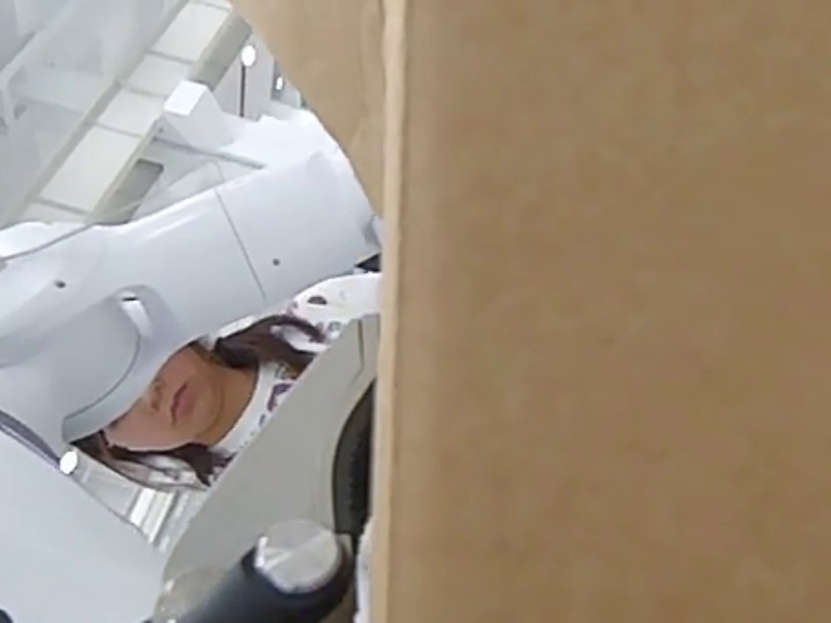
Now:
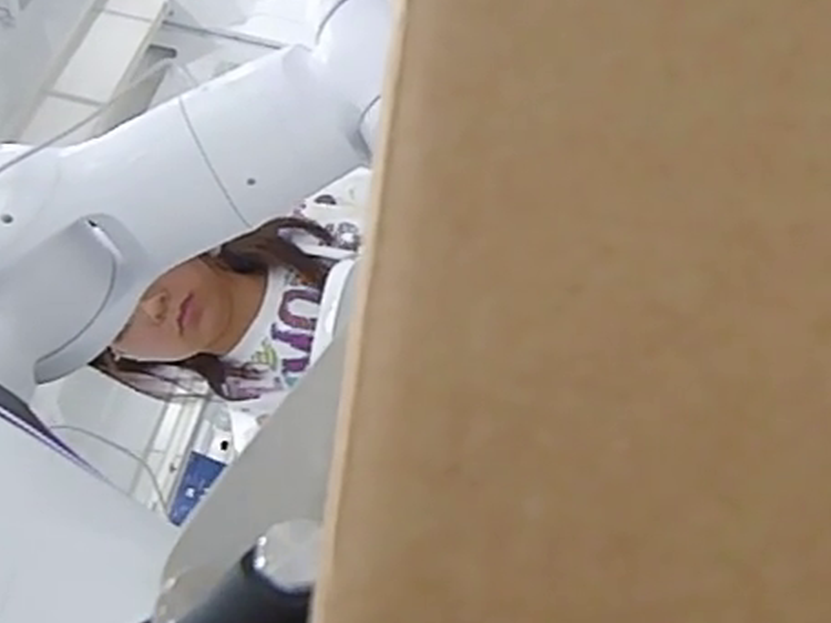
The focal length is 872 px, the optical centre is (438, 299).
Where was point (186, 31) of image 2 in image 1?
[174, 148]
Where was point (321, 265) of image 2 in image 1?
[312, 359]
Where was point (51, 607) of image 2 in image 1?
out of view
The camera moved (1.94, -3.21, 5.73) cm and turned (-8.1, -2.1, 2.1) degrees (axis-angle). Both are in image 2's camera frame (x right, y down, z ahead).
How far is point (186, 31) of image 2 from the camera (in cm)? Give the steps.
Same point in image 1: (174, 148)
Lens distortion: small
Without the rotation = (174, 148) rotated by (8.1, 2.1, -2.1) degrees = (192, 29)
Disparity in x = 192 - 186 = 6 px, too small to triangulate
Depth ≈ 592.6 cm
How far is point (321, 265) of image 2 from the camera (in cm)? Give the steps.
Same point in image 1: (312, 359)
Lens distortion: small
Without the rotation = (312, 359) rotated by (8.1, 2.1, -2.1) degrees = (345, 240)
Disparity in y = 240 - 265 = -25 px
Pixels from centre = 240 - 299 = -59 px
Depth = (focal length × move down - pixels from centre × move ahead) / disparity = (872 × (-3.21) - (-59) × 5.73) / (-25) = (-2799.12 - (-338.07)) / (-25) = -2461.05 / (-25) = 98.4 cm
